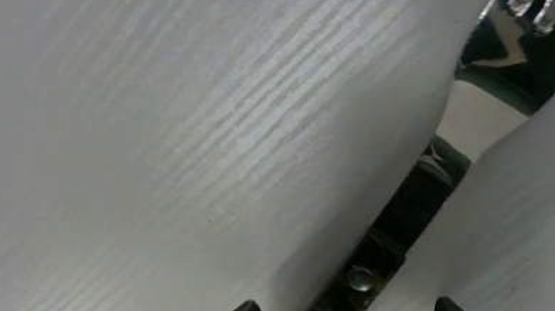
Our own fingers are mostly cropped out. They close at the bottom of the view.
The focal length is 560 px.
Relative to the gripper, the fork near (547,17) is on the right.
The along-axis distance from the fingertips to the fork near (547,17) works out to 0.030m.
